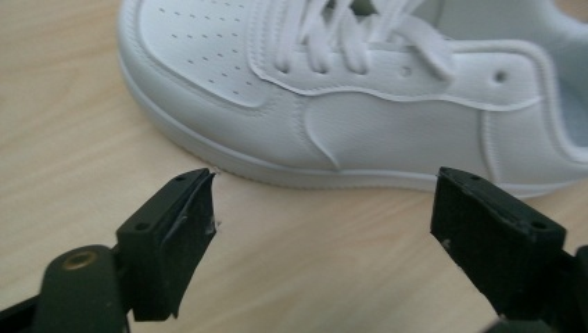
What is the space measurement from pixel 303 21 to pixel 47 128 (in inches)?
6.48

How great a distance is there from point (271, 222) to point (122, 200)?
88 millimetres

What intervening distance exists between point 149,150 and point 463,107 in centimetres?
17.5

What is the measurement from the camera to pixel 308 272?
6.93 inches

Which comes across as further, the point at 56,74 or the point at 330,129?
the point at 56,74

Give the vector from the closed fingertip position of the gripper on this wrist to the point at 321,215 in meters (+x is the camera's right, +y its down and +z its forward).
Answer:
(0.007, 0.023, 0.073)

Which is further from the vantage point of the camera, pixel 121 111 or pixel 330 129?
pixel 121 111

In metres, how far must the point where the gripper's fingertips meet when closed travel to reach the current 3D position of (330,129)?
0.041

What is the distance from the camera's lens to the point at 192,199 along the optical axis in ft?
0.266

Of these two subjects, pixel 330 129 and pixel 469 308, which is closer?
pixel 330 129

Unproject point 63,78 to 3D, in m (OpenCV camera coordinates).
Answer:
(-0.146, -0.056, 0.188)

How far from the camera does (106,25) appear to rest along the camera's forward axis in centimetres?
20.2

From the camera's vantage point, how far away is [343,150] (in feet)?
0.498

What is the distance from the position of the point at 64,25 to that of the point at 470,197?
0.827 feet

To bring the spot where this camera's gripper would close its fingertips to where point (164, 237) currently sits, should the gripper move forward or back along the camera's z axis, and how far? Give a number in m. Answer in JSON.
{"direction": "back", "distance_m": 0.046}

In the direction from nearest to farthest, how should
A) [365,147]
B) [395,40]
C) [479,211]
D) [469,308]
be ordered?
[479,211] → [395,40] → [365,147] → [469,308]

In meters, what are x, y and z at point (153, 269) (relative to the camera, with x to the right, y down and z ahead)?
(-0.031, 0.022, 0.065)

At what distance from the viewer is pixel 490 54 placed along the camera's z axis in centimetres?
12.8

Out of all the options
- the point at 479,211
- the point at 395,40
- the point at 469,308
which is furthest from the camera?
the point at 469,308

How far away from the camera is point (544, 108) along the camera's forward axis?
5.34 inches

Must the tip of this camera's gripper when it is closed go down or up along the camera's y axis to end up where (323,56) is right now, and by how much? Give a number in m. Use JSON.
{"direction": "up", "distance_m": 0.055}

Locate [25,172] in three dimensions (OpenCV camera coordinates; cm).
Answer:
(-15.5, 0.3, 17.2)

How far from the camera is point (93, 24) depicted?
0.201 meters

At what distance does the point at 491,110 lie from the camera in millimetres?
137

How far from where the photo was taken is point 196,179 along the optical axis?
0.288 ft

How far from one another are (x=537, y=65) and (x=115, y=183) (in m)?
0.222

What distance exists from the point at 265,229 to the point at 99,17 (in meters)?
0.182
